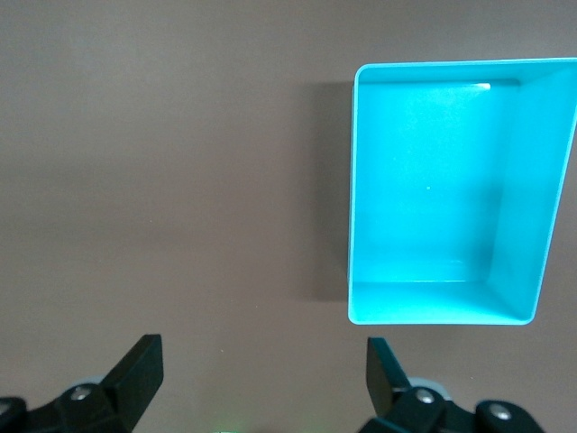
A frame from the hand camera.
| shift to point the jaws at the turquoise bin at [462, 143] (millimetres; positive means right and up) | [252, 125] |
| TCP advance needed to reach the turquoise bin at [462, 143] (millimetres) | 332 |
